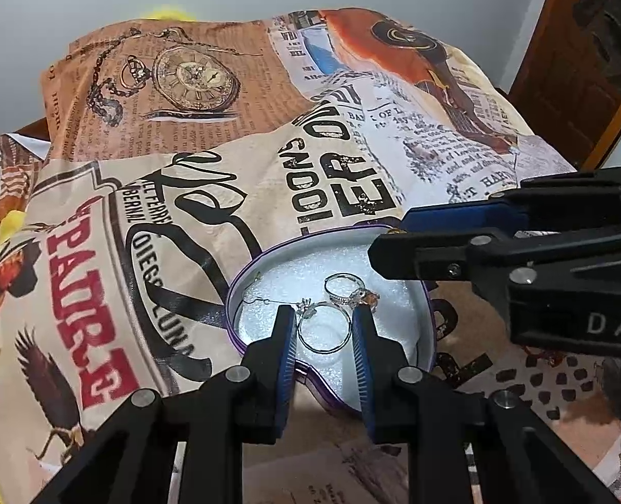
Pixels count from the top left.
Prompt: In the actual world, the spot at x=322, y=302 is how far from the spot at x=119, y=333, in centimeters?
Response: The distance is about 11.2 cm.

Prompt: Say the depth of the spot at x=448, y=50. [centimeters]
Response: It's about 50.5 cm away.

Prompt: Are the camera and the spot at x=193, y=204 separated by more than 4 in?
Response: Yes

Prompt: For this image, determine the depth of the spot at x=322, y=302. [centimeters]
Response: Maybe 15.5 cm.

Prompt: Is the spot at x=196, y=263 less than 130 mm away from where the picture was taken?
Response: No

